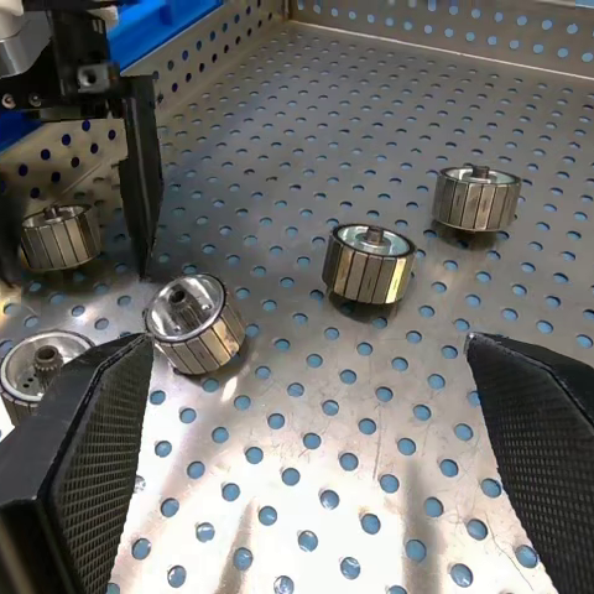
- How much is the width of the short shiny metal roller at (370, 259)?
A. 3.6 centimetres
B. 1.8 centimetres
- A
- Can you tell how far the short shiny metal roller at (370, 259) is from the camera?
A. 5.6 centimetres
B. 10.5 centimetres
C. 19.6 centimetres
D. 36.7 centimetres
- C
